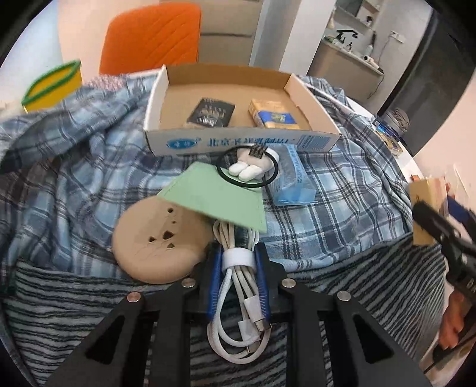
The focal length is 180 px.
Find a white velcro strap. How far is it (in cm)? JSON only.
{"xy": [237, 255], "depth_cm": 10.5}
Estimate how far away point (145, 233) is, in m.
0.125
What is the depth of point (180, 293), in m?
0.069
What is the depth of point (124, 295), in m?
0.094
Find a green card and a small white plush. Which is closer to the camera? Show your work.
Green card: pixel (199, 190), depth ≈ 13.6 cm
Small white plush: pixel (248, 168), depth ≈ 17.4 cm
Compare the depths: 13.6 < 17.4
Closer: green card
